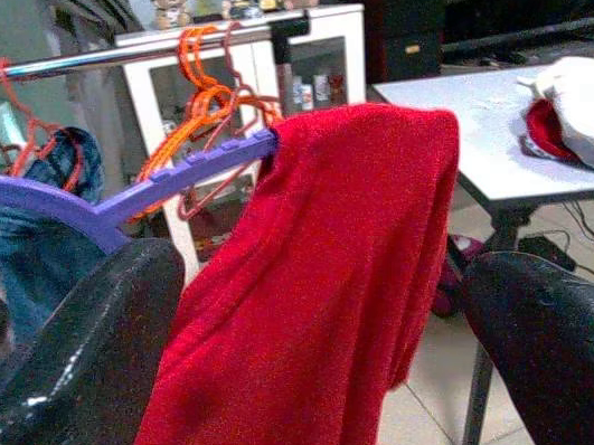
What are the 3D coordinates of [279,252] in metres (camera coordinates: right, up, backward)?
(-0.006, -0.010, -0.153)

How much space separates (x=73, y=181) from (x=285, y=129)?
18.51 inches

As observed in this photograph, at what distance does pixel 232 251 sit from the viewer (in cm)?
15.2

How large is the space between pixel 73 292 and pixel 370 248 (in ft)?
0.38

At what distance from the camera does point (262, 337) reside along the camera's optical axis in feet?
0.51

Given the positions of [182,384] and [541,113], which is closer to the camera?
[182,384]

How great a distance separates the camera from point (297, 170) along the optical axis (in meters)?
0.15

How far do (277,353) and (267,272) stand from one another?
0.095ft

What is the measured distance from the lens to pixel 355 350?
7.30 inches

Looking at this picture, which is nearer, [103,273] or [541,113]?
[103,273]

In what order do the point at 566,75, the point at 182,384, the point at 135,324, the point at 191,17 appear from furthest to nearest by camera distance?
the point at 191,17 > the point at 566,75 > the point at 182,384 > the point at 135,324

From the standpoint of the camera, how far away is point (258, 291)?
0.15 meters

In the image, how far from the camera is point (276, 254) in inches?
6.02

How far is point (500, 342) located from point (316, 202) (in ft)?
0.26

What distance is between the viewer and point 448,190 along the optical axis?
19.1 centimetres

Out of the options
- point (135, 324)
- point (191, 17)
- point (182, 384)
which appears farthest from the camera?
point (191, 17)

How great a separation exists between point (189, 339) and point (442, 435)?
1047 mm

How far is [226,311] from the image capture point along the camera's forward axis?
0.15 m

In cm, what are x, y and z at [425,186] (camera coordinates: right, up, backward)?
(5.0, 1.4, -17.9)

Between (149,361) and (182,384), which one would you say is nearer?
(149,361)

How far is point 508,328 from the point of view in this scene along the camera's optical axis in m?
0.09

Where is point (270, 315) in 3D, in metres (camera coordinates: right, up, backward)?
(-0.009, -0.032, -0.155)

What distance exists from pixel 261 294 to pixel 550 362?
0.10 meters
